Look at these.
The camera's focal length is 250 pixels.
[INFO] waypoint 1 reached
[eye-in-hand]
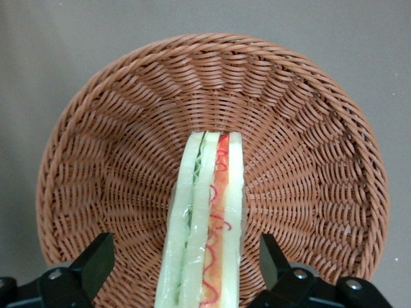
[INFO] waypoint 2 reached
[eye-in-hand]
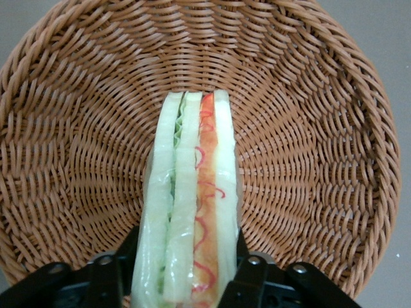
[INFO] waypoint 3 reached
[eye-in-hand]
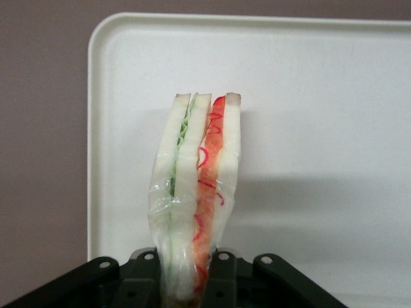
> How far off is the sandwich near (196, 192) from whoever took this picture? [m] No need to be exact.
approximately 0.13 m
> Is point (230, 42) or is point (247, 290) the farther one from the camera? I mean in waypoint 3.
point (230, 42)
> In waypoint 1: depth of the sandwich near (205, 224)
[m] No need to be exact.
approximately 0.17 m
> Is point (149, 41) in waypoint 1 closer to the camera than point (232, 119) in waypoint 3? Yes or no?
no
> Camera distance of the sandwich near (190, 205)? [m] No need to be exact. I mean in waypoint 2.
approximately 0.13 m
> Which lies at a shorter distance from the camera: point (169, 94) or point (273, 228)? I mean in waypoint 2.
point (169, 94)
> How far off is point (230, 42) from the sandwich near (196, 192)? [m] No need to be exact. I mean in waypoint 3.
approximately 0.15 m
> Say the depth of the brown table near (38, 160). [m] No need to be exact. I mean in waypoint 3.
approximately 0.24 m
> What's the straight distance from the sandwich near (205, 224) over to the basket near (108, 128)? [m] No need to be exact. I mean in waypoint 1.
approximately 0.13 m
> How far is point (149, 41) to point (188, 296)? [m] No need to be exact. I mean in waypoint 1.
approximately 0.22 m
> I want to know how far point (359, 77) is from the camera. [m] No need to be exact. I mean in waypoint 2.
approximately 0.16 m
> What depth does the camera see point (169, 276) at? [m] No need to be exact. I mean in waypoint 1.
approximately 0.15 m
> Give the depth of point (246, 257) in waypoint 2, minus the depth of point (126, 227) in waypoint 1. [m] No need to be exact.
-0.13 m
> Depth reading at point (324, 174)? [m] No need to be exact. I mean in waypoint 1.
approximately 0.24 m
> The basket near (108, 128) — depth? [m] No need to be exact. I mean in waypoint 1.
approximately 0.23 m
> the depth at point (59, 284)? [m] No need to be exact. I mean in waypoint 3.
approximately 0.10 m
